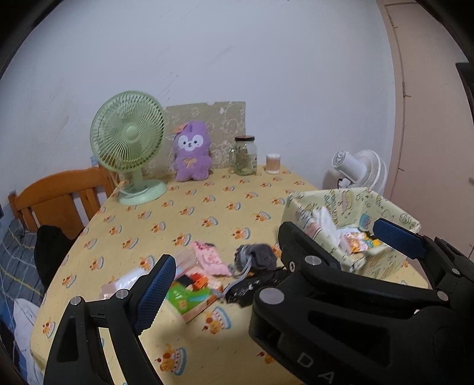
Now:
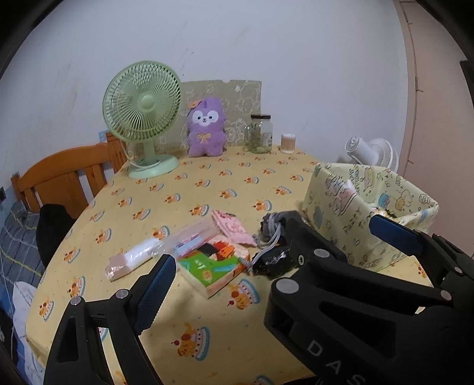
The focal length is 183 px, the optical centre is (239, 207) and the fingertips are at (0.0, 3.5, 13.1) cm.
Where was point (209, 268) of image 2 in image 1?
[185, 298]
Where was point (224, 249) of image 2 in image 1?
[199, 280]
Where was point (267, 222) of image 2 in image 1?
[239, 254]
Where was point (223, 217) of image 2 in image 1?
[201, 249]
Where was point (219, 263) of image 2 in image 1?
[194, 293]
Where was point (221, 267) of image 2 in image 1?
[196, 298]
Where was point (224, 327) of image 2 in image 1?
[198, 349]
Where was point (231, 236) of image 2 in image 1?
[206, 268]
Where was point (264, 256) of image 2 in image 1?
[234, 287]
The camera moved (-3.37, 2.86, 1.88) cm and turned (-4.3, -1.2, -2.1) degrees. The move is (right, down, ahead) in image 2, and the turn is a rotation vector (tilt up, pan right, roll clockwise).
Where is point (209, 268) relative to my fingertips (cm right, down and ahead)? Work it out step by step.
Same point in image 1: (185, 298)
Lens distortion: too large to triangulate
Depth by eye ~ 19.1 cm
Right of the camera ~ -3.3 cm
Down from the camera ~ 6.7 cm
Offset = (right, down, depth) - fingertips = (-3.3, 6.7, 19.1) - (0.0, 3.5, 13.1) = (-3.3, 3.2, 6.0) cm
Is that point where the fingertips would close? no
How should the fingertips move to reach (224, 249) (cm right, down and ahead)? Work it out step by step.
Same point in image 1: (199, 280)
Lens distortion: too large to triangulate
Depth by eye ~ 21.6 cm
Right of the camera = (x - centre x) * depth / focal length = (224 - 239) * 21.6 / 183 = -1.8 cm
Down from the camera = (y - centre y) * depth / focal length = (249 - 207) * 21.6 / 183 = 5.0 cm
Offset = (right, down, depth) - fingertips = (-1.8, 5.0, 21.6) - (0.0, 3.5, 13.1) = (-1.8, 1.5, 8.5) cm
Is that point where the fingertips would close? no
